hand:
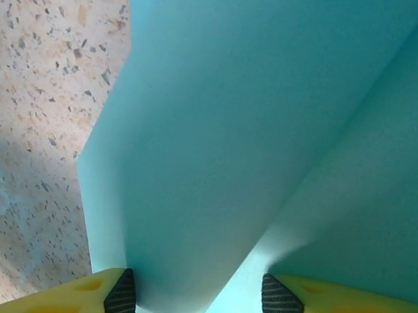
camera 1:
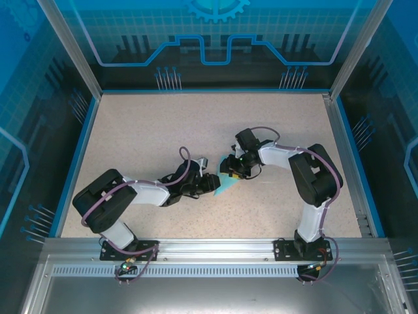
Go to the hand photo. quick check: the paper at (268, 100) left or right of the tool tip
right
